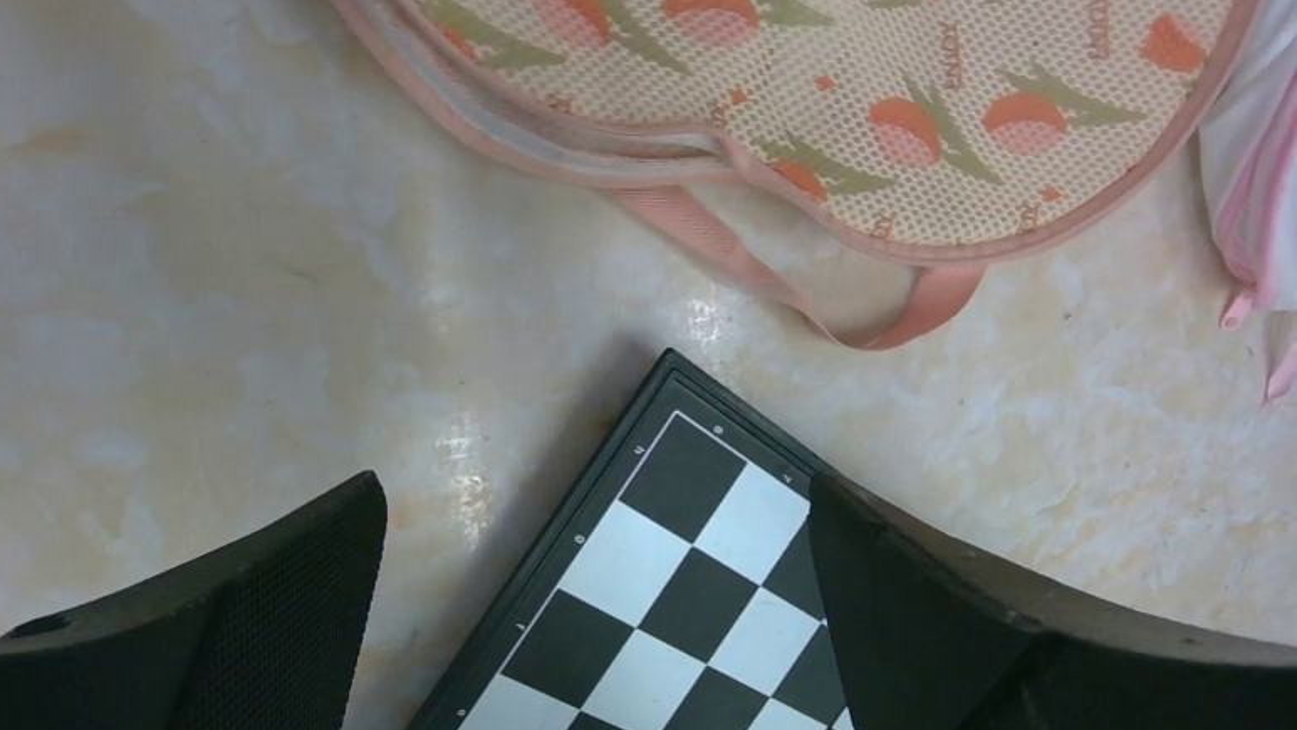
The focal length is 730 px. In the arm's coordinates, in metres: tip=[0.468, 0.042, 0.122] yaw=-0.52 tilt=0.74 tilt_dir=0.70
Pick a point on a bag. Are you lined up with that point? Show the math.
Bag: at (1250, 125)
Spot straight below the gripper: (507, 403)
Offset right in the picture ≈ 0.297 m
Offset up in the picture ≈ 0.102 m
Picture right, in the arm's axes = (cos(yaw), sin(yaw)) = (cos(-0.52), sin(-0.52)) = (0.868, -0.497)
Picture up, in the arm's axes = (-sin(yaw), cos(yaw)) = (0.497, 0.868)
Move = offset right * picture right + offset up * picture up = 0.297 * (0.868, -0.497) + 0.102 * (0.497, 0.868) = (0.308, -0.059) m
Target = tip + move = (0.468, 0.042) + (0.308, -0.059) = (0.776, -0.017) m
Length of the move = sqrt(0.308^2 + (-0.059)^2) = 0.314 m
Lined up (within 0.02 m)? 0.314 >= 0.02, so no
